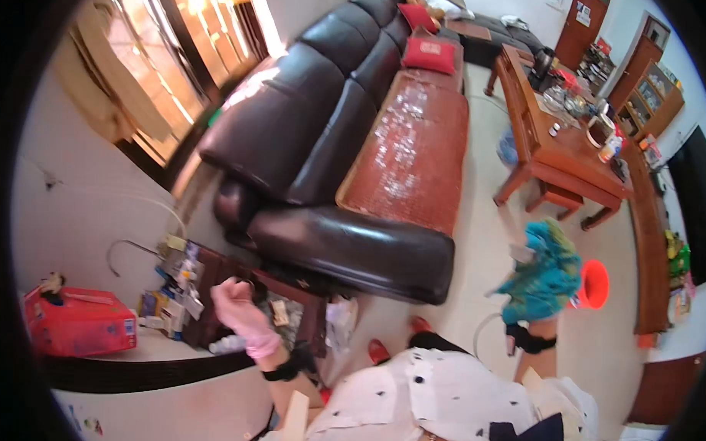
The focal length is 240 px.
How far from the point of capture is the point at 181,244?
0.672 m

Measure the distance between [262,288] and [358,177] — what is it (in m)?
0.656

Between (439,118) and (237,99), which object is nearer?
(237,99)

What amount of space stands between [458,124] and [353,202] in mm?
809

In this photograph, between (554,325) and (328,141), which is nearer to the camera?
(554,325)

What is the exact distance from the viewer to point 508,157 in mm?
1425

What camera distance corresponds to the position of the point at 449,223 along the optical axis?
1.007 metres

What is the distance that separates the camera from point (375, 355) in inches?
44.63

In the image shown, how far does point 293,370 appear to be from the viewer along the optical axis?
0.358 metres

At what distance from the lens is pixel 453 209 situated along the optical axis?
1.024m

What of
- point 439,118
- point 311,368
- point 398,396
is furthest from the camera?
point 439,118

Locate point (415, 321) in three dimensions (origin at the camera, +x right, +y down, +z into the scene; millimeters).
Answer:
(347, 566, 1209)

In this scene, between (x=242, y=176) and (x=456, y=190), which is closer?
(x=242, y=176)

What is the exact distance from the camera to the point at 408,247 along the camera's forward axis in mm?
794

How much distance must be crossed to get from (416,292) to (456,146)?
0.839m

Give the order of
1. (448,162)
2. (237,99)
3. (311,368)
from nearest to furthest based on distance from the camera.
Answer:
(311,368), (237,99), (448,162)

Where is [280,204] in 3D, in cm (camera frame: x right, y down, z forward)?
(-27.2, -5.8, 85.7)

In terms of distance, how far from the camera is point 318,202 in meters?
0.932

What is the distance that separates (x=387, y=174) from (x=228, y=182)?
2.431ft

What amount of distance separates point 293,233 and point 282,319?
327 millimetres

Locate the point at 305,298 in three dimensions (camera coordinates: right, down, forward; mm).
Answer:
(-181, 290, 839)

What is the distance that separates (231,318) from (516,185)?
1.535 m

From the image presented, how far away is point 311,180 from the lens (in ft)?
3.060
